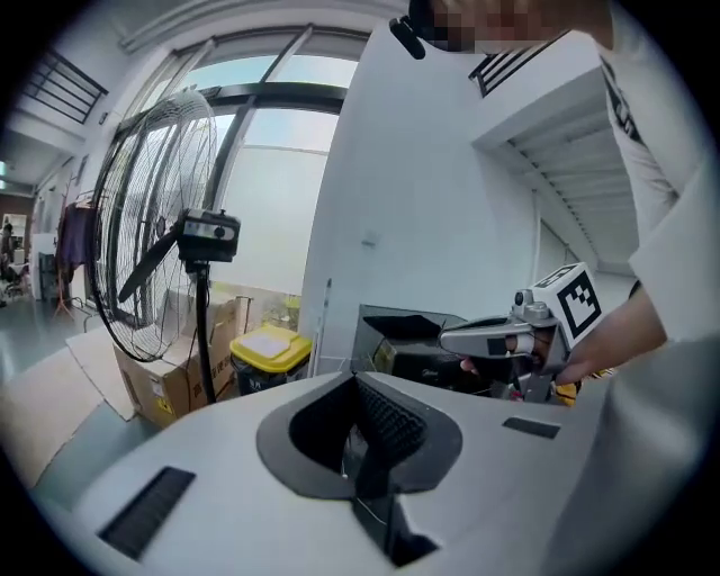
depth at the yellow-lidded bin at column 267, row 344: 799 mm
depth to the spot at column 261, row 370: 671 mm
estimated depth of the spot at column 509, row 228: 1244 mm
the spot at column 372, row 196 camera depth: 1005 mm
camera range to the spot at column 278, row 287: 1273 mm
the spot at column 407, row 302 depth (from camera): 1149 mm
